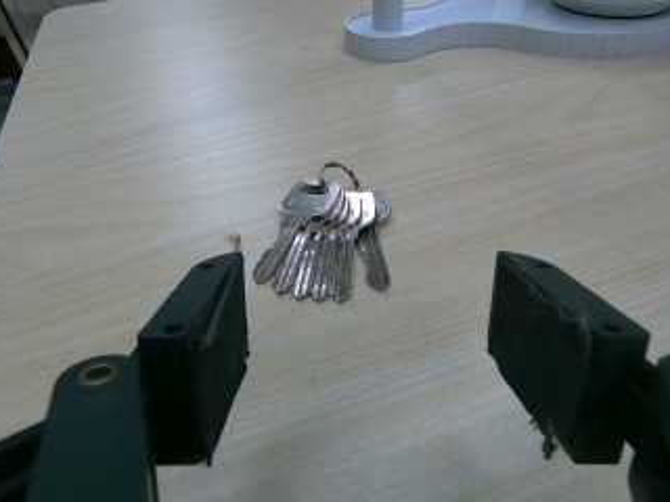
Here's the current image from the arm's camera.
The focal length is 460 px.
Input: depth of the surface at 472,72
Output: 287 mm
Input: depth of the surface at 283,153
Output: 226 mm
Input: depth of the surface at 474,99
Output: 261 mm
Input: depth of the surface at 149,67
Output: 309 mm
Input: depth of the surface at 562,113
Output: 247 mm
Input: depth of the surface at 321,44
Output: 326 mm
